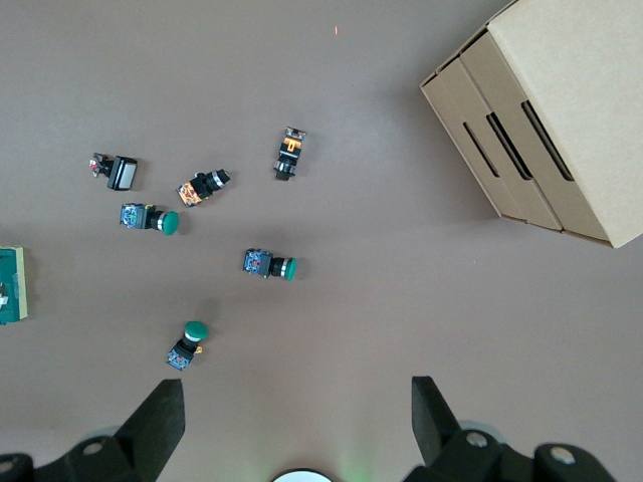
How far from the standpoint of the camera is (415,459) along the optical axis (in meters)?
0.694

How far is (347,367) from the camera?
2.168ft

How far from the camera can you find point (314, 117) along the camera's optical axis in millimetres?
586

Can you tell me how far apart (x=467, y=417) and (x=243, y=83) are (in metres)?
0.666

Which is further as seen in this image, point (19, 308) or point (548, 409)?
point (548, 409)

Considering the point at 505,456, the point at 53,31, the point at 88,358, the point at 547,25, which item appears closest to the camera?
the point at 505,456

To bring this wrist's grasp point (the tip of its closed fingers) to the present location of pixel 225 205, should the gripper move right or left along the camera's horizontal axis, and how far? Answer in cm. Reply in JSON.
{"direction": "left", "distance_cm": 14.4}

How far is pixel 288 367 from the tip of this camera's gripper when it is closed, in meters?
0.522

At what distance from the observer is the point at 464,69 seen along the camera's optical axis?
41.9cm

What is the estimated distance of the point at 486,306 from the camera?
2.103ft

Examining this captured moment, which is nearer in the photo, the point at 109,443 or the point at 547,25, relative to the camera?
the point at 109,443

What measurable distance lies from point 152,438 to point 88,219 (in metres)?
0.595

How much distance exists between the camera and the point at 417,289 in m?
0.636

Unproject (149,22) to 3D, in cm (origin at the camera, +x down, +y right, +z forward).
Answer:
(-32.1, -25.5, 56.2)

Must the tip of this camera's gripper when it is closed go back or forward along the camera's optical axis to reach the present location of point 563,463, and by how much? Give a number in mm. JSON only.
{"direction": "back", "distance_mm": 72}

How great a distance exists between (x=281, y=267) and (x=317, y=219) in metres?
0.094

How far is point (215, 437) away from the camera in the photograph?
0.686m

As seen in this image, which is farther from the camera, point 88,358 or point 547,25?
point 88,358

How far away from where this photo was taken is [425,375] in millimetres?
664

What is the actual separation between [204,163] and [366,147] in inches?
9.84

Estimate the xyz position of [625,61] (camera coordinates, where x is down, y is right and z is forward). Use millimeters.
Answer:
(-159, 264, 338)

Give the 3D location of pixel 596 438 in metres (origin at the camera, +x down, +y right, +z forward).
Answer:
(0.349, 0.485, 0.686)

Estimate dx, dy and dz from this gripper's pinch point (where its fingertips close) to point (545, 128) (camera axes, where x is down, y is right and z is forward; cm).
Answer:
(-16.4, 21.1, 18.6)

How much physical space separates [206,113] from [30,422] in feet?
2.040

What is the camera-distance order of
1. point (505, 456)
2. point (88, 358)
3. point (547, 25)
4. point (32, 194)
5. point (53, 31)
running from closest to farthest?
point (505, 456) < point (547, 25) < point (53, 31) < point (32, 194) < point (88, 358)

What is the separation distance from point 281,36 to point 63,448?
0.792m

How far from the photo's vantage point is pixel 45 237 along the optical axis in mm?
619
